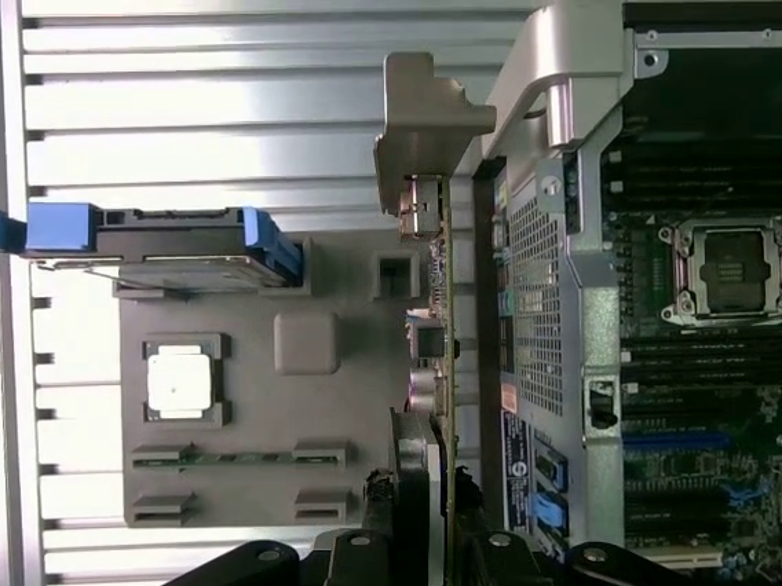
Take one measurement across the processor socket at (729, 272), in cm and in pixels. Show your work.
Real size ~ 7.4 cm
Edges: (728, 220), (732, 325)
Size in the image = sqrt((732 - 728)**2 + (325 - 220)**2) = 105 px
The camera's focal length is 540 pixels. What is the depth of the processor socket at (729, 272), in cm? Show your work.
Depth = focal length * real size / size in the image = 540 * 7.4 / 105 = 38.1 cm
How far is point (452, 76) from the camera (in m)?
0.392
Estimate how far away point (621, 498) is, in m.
0.227
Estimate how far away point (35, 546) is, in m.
0.392
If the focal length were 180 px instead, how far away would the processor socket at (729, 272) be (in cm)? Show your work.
Depth = focal length * real size / size in the image = 180 * 7.4 / 105 = 12.7 cm
